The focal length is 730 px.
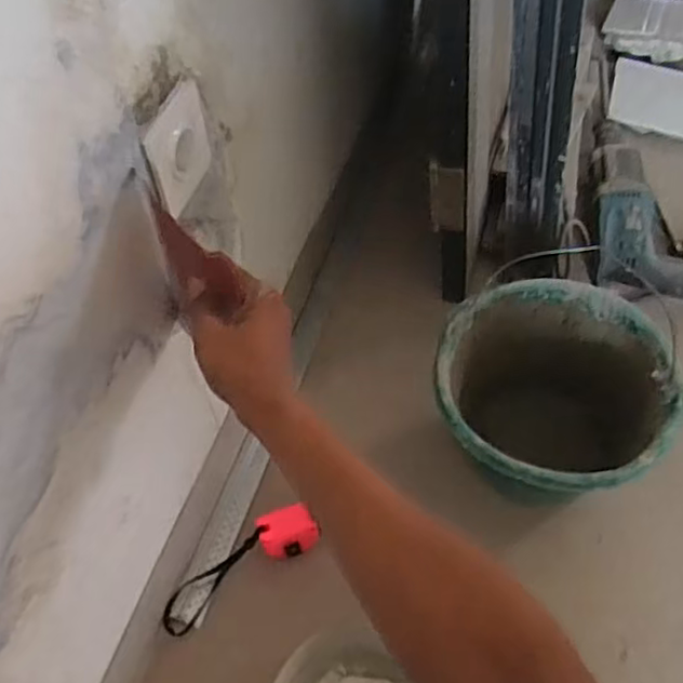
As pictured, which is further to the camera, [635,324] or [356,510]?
[635,324]

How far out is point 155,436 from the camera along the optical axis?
0.690 meters

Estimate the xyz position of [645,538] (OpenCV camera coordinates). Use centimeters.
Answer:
(34.9, 22.7, 83.7)

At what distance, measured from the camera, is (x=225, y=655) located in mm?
800

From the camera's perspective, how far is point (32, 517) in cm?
52.4

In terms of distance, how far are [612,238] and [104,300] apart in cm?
79.8

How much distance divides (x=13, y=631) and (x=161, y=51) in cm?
44.3

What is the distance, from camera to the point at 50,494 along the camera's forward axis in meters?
0.539

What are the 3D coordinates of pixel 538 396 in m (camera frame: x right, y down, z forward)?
(0.248, 0.069, 0.915)

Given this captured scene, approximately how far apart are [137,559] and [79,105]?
1.465 ft

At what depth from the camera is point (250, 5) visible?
3.445 ft

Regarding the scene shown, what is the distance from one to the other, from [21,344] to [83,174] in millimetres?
121

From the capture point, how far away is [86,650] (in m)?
0.652

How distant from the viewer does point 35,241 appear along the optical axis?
1.501ft

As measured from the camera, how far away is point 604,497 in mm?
841

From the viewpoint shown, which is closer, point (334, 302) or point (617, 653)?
point (617, 653)

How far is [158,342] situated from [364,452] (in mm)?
511

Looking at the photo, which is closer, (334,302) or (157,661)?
(157,661)

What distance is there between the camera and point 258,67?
1.095 meters

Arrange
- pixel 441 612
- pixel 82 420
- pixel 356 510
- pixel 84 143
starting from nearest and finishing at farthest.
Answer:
1. pixel 441 612
2. pixel 356 510
3. pixel 84 143
4. pixel 82 420

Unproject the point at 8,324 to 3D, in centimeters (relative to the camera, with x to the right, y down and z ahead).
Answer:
(-20.6, -1.0, 45.0)

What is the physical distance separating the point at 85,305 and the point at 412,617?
311 mm

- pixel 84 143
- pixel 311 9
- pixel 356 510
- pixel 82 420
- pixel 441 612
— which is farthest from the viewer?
pixel 311 9
